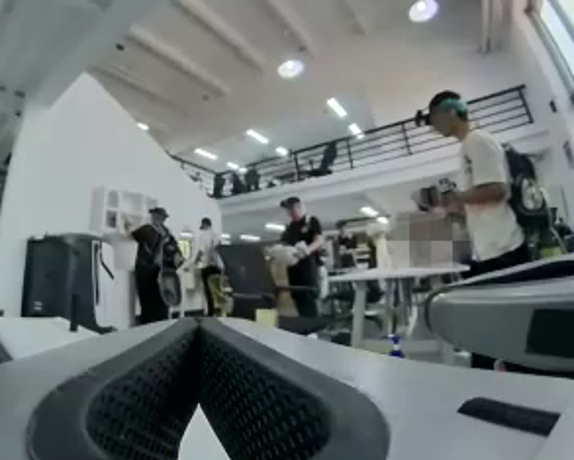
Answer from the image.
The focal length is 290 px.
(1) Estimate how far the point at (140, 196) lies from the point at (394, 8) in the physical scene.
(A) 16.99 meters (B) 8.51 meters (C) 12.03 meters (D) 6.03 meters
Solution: (D) 6.03 meters
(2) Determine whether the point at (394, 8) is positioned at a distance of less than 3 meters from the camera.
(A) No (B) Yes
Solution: (A) No
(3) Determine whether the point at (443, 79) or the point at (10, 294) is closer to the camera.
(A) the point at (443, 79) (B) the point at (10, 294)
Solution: (B) the point at (10, 294)
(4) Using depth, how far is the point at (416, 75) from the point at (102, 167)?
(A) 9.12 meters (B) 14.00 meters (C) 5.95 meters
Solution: (C) 5.95 meters
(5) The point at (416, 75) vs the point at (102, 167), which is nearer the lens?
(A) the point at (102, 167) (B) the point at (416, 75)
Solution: (A) the point at (102, 167)
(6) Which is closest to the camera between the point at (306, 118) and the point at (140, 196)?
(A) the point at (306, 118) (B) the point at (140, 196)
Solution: (B) the point at (140, 196)
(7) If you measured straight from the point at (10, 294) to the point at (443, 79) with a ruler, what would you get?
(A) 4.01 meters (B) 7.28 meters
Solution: (B) 7.28 meters
